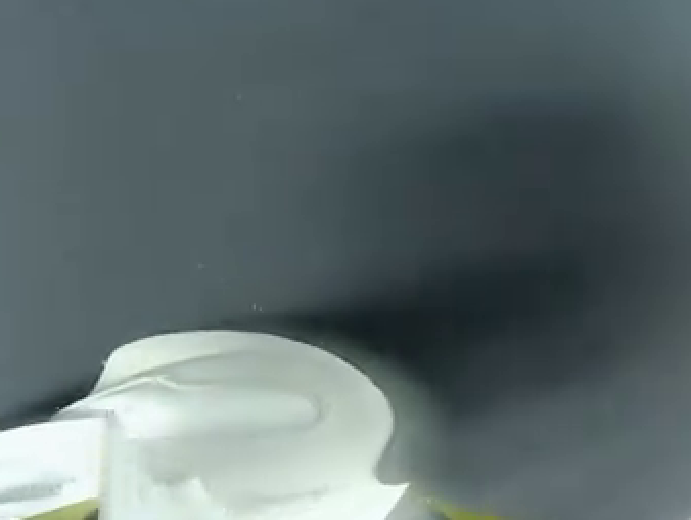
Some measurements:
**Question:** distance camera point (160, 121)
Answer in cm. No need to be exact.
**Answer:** approximately 15 cm

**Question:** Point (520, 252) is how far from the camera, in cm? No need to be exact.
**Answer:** approximately 17 cm

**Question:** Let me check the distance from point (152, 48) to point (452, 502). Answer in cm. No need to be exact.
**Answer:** approximately 24 cm

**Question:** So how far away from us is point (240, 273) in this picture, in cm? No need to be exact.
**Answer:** approximately 16 cm

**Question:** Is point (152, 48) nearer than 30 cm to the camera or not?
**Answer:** yep

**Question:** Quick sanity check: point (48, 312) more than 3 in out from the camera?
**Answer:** yep

